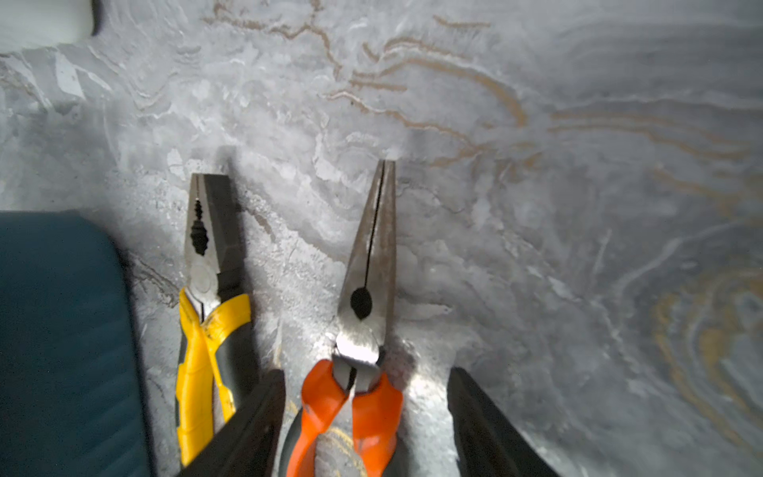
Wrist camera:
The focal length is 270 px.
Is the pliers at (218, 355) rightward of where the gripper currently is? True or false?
false
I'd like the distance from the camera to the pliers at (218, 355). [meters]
roughly 0.116 m
